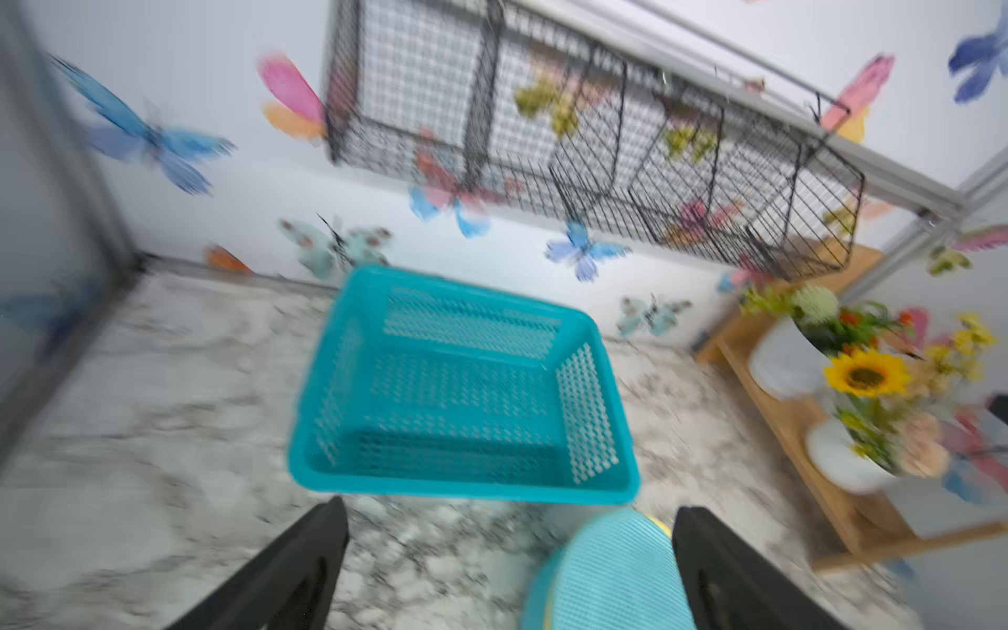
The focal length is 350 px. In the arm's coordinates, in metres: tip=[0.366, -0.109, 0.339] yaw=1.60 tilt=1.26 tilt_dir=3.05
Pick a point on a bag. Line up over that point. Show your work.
Bag: pixel (606, 573)
Where the gripper would land: below the image
Offset right in the image ≈ 0.174 m
Offset up in the image ≈ 0.039 m
Image right, in the arm's axes = (cos(yaw), sin(yaw)) = (cos(1.60), sin(1.60)) = (-0.029, 1.000)
Image up, in the arm's axes = (-sin(yaw), cos(yaw)) = (-1.000, -0.029)
Move = offset right × image right + offset up × image up = 0.174 × (-0.029, 1.000) + 0.039 × (-1.000, -0.029) = (-0.044, 0.173) m
New position = tip + move = (0.366, -0.109) + (-0.044, 0.173) = (0.322, 0.064) m
Distance to move = √((-0.044)² + 0.173²) = 0.179 m
Lined up to begin with (within 0.02 m)? 0.179 ≥ 0.02, so no
